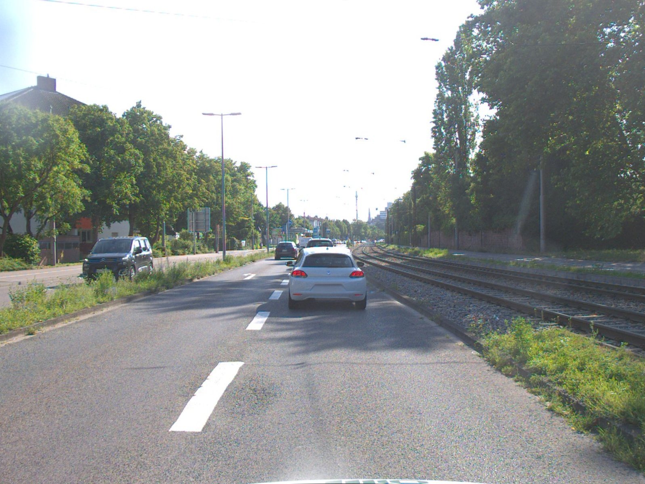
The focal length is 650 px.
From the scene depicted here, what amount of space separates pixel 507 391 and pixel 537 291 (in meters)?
11.5

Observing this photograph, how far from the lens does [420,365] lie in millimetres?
8171

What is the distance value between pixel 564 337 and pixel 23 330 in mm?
8506

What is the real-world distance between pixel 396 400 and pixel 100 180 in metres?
52.5

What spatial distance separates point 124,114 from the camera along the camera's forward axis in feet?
198

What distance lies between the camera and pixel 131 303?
663 inches

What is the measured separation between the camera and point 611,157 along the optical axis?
33.5m

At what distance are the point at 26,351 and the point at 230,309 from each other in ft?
20.2

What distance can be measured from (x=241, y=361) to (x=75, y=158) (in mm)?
38602

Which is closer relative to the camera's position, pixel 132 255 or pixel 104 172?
pixel 132 255

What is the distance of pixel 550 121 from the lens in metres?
33.9

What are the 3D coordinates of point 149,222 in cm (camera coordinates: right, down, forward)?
(-1868, -206, 7086)

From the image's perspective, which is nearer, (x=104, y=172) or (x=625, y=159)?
(x=625, y=159)

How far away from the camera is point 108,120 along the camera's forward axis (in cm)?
5431

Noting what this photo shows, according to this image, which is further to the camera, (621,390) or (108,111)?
(108,111)

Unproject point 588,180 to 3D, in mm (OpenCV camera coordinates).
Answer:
(13797, -3039, 33358)

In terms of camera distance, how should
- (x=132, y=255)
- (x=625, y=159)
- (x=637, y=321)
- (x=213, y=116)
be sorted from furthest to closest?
(x=213, y=116), (x=625, y=159), (x=132, y=255), (x=637, y=321)

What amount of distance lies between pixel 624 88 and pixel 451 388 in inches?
1092

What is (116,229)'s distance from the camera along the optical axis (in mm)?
73928

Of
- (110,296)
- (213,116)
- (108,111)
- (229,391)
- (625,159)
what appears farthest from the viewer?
(108,111)

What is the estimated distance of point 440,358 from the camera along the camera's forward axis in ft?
28.2

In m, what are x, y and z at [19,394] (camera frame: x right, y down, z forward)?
(-3.11, 1.49, 6.79)

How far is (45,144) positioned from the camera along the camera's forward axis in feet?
121
